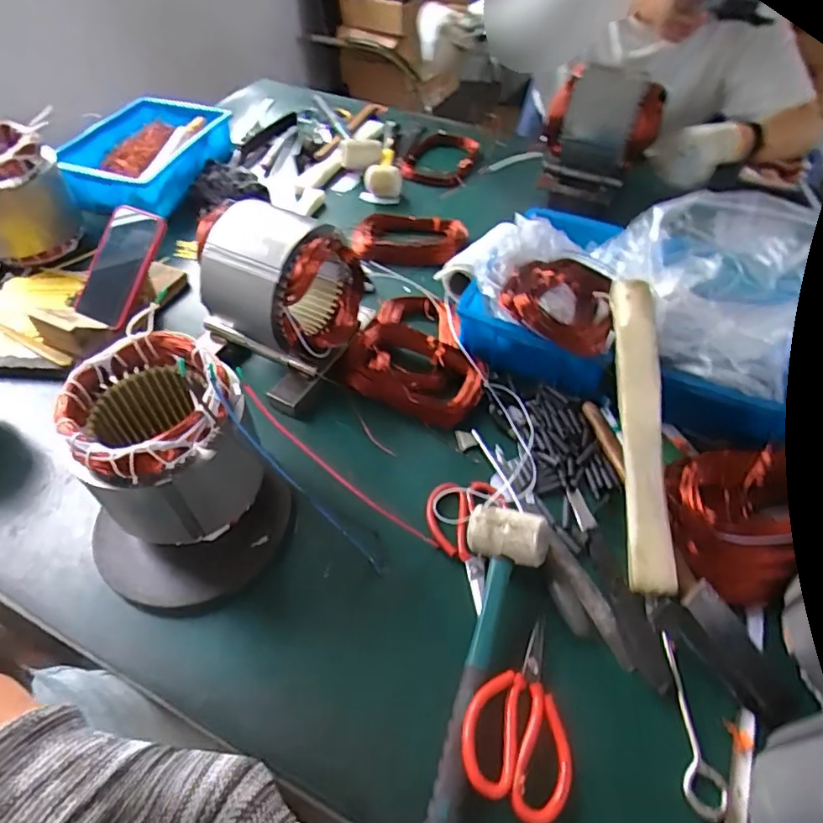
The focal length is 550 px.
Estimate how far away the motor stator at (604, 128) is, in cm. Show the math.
Edge pixels: (549, 104), (656, 139)
Actual size: about 20.8 cm
Size in the image = sqrt((656 - 549)^2 + (139 - 104)^2) = 113 px
Distance = focal length * actual size / size in the image = 550 * 20.8 / 113 = 101.2 cm
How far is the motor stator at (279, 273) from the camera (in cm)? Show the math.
Edge pixels: (277, 207), (277, 353)
Actual size: about 17.6 cm
Size in the image = 353 - 207 = 146 px
Distance = focal length * actual size / size in the image = 550 * 17.6 / 146 = 66.3 cm
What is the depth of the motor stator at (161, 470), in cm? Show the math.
Edge pixels: (113, 344), (213, 539)
Actual size: about 20.8 cm
Size in the image = sqrt((213 - 113)^2 + (539 - 344)^2) = 219 px
Distance = focal length * actual size / size in the image = 550 * 20.8 / 219 = 52.2 cm
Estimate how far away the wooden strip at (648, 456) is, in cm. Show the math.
Edge pixels: (634, 280), (654, 595)
Actual size: about 33.2 cm
Size in the image = sqrt((654 - 634)^2 + (595 - 280)^2) = 316 px
Distance = focal length * actual size / size in the image = 550 * 33.2 / 316 = 57.8 cm
